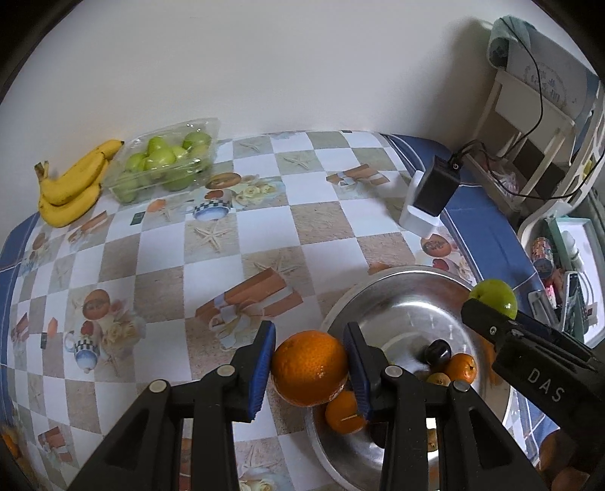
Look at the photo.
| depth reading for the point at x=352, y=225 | 276 millimetres. |
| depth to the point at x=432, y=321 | 220 millimetres. |
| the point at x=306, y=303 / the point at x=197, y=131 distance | 325 millimetres. |
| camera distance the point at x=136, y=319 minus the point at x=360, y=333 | 91 millimetres. |
